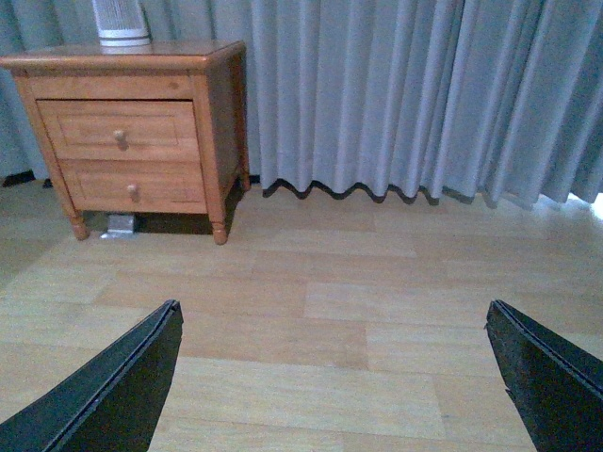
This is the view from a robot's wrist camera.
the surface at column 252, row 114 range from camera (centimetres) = 108
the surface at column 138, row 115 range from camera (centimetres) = 86
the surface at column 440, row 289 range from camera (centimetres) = 93
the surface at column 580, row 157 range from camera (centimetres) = 94
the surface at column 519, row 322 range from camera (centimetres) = 9
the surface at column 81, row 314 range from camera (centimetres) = 86
